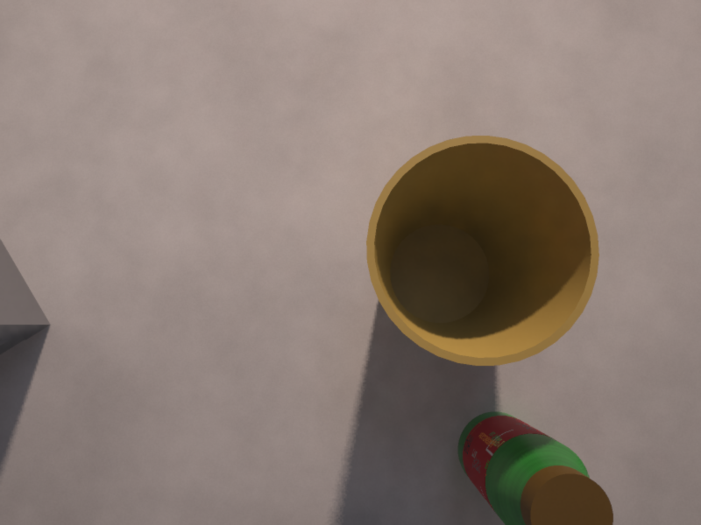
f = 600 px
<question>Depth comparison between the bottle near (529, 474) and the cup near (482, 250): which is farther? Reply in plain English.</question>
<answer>Probably the cup.</answer>
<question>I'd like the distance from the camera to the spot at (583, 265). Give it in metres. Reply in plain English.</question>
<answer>The spot at (583, 265) sits about 0.232 meters away.</answer>
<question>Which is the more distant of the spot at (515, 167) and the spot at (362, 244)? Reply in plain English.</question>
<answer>My answer is the spot at (362, 244).</answer>
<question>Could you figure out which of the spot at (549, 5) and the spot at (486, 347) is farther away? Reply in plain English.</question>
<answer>The spot at (549, 5), by depth.</answer>
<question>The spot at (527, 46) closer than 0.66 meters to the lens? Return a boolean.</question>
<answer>True</answer>
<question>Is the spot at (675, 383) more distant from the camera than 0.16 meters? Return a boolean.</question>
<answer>True</answer>
